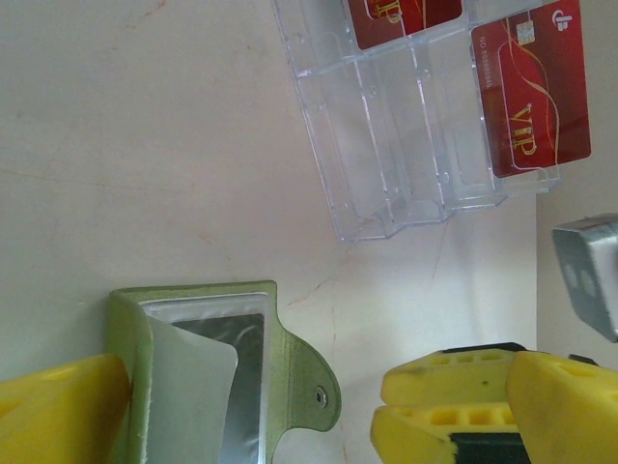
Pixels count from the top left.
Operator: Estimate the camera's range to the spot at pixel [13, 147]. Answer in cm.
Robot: 11.9 cm
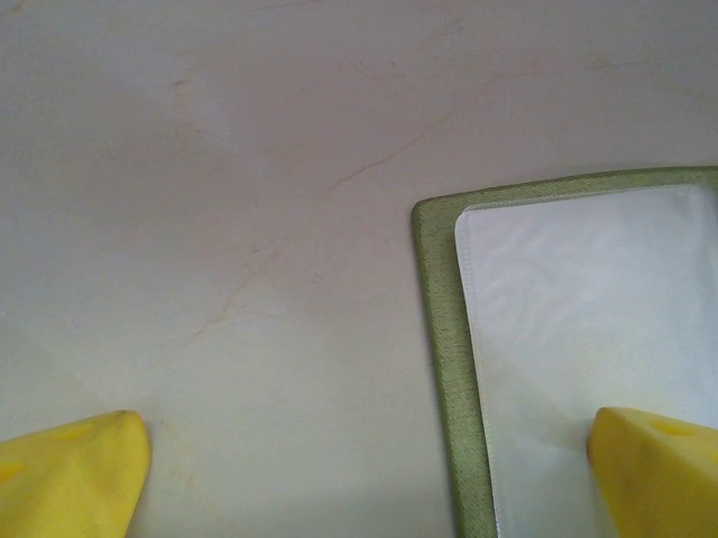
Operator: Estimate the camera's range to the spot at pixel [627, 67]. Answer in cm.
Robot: 11.5 cm
